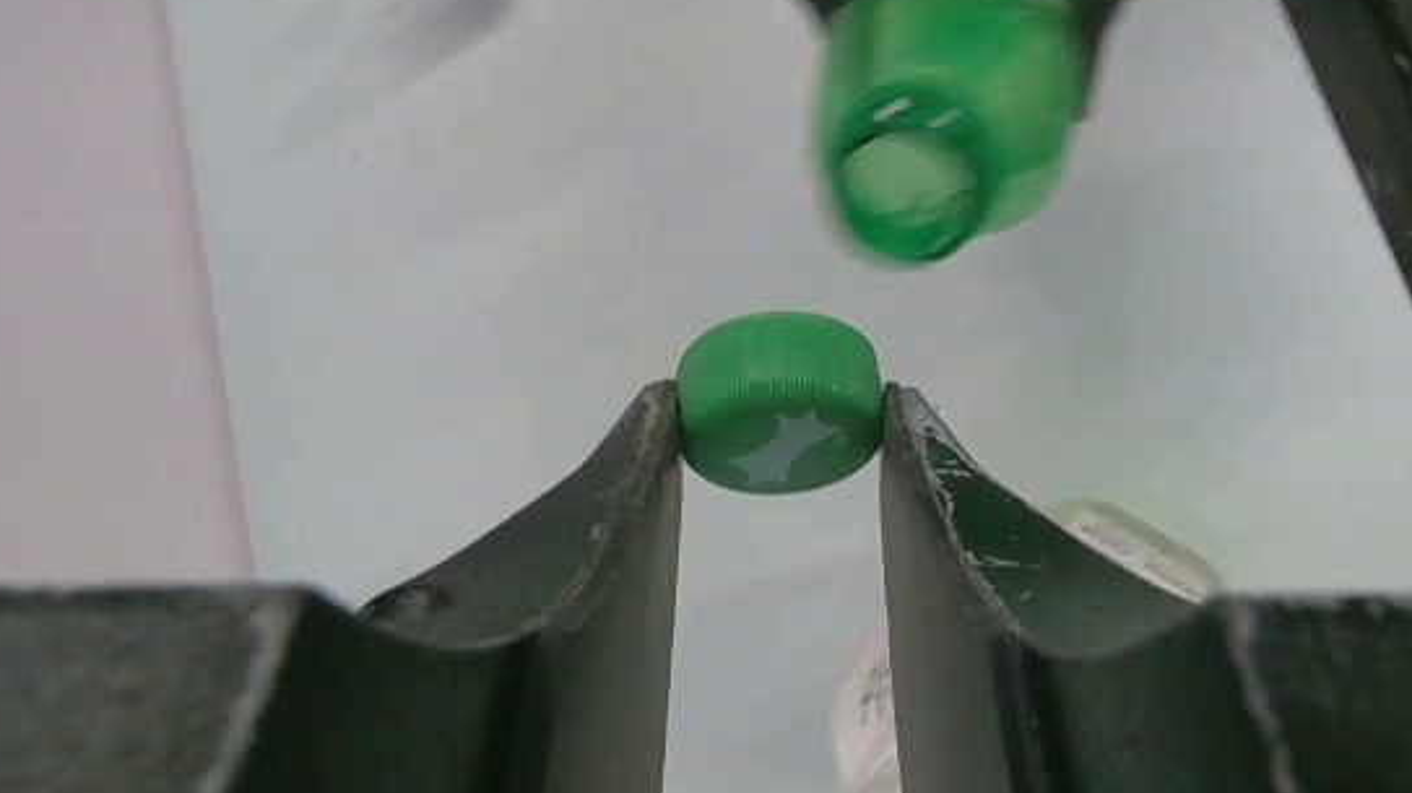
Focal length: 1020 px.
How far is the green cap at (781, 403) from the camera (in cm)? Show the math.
True size ≈ 2.7 cm
Edge pixels: (679, 403), (880, 403)
Apparent size = 880 − 679 = 201 px
Depth = focal length × true size ÷ apparent size = 1020 × 2.7 ÷ 201 = 13.7 cm
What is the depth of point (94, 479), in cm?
63.2
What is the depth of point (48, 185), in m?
0.673
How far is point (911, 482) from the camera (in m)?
0.113
